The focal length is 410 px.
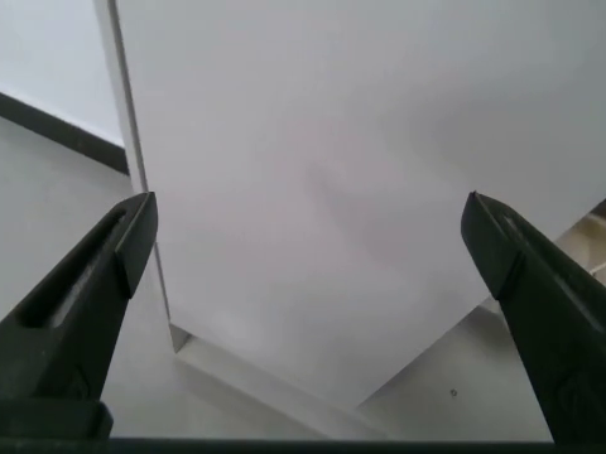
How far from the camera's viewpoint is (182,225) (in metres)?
0.371

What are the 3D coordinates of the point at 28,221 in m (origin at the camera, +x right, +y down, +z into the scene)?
(-0.528, -0.011, 0.764)

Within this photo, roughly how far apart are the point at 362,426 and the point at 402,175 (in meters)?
0.547

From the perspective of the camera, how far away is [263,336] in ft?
1.561

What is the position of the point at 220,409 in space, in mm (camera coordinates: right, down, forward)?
(-133, 292, 653)

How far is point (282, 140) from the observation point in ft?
0.847

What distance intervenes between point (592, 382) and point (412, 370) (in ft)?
1.761

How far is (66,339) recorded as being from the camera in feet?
0.237

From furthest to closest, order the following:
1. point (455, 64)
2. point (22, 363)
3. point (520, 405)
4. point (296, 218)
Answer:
point (520, 405), point (296, 218), point (455, 64), point (22, 363)

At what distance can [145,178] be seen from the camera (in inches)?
13.39

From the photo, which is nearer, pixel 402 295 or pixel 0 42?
pixel 402 295

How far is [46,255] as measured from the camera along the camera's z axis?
736 millimetres

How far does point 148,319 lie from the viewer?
0.705m

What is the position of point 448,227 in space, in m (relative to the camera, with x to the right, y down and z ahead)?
(0.089, 0.000, 0.257)

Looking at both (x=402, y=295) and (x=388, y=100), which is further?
(x=402, y=295)

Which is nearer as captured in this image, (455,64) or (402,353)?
(455,64)

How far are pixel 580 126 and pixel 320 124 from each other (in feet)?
0.415

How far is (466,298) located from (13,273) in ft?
2.486

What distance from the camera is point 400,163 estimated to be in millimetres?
239

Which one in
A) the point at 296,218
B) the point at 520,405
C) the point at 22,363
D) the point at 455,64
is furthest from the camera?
the point at 520,405

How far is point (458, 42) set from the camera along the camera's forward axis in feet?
0.604

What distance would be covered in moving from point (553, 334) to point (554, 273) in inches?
0.57

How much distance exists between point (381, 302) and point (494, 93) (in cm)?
19.0
